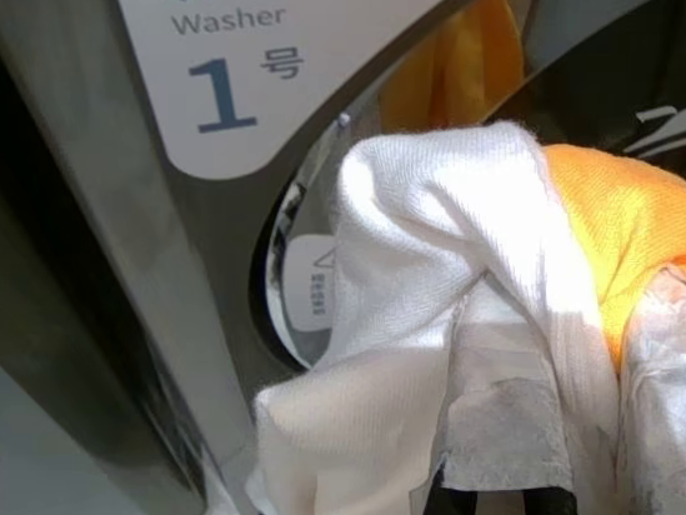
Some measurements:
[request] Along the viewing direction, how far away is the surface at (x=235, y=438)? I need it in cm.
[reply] Depth: 64.6 cm.
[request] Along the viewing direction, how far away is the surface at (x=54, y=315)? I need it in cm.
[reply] Depth: 48.7 cm.
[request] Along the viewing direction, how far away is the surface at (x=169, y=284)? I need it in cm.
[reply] Depth: 43.9 cm.
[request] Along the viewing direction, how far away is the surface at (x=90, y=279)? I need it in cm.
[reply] Depth: 48.6 cm.
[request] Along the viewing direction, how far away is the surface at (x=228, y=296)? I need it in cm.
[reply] Depth: 45.5 cm.
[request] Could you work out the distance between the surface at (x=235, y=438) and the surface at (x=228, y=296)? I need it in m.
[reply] It's about 0.226 m.
